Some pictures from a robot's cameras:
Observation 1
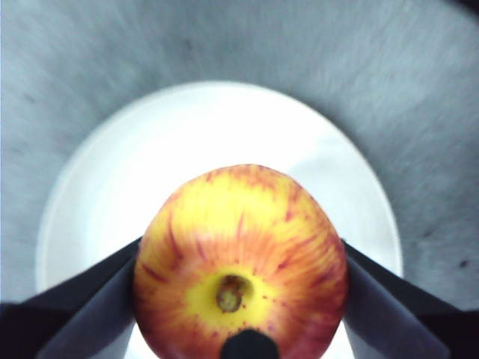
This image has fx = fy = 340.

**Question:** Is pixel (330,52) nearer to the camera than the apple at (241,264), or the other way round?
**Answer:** apple at (241,264)

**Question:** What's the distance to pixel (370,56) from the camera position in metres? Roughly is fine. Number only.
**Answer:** 0.21

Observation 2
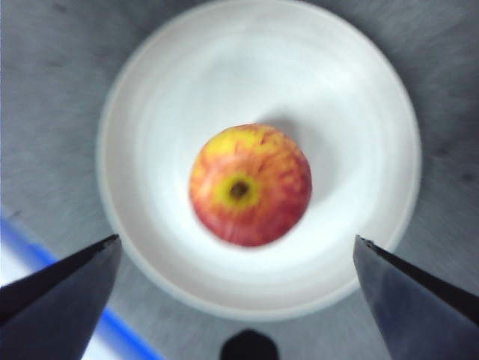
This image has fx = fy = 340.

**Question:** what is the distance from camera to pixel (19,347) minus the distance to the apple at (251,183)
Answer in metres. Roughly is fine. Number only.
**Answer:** -0.10

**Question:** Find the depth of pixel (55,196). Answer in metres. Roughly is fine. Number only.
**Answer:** 0.26

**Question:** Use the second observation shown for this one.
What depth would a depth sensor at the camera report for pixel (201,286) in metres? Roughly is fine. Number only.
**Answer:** 0.24

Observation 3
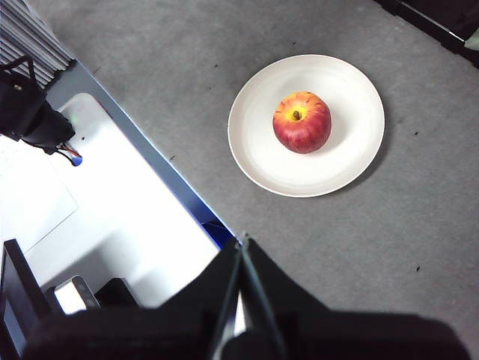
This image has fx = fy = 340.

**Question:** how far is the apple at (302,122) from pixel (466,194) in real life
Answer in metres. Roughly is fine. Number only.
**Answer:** 0.21

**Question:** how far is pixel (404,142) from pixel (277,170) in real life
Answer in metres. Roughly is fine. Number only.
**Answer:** 0.16

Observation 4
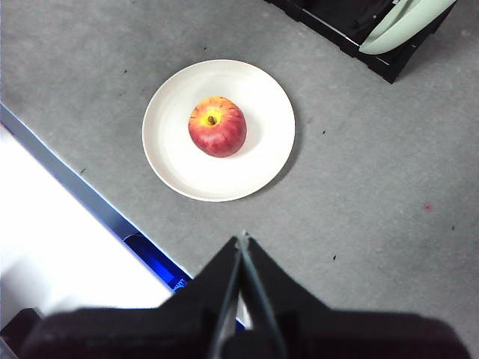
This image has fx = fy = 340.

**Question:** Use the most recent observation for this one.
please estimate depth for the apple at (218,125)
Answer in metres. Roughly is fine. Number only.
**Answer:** 0.39

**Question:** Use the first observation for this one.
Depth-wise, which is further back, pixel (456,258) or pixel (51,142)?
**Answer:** pixel (51,142)

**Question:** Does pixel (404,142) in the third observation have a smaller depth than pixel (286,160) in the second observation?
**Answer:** no

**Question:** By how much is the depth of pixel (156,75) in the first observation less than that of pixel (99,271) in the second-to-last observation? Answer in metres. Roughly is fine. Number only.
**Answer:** 0.23

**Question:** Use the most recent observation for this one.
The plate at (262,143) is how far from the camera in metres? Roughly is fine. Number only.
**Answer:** 0.45

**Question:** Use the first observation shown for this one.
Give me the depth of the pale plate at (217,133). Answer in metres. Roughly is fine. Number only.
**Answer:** 0.21

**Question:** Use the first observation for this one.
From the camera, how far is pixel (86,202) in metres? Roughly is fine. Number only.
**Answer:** 0.21

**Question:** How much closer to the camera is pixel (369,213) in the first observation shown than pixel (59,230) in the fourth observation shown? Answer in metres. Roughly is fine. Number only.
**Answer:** 0.25

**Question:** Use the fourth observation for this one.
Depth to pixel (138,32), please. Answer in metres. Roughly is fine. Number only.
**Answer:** 0.52

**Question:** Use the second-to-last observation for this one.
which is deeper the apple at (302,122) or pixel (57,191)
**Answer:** pixel (57,191)

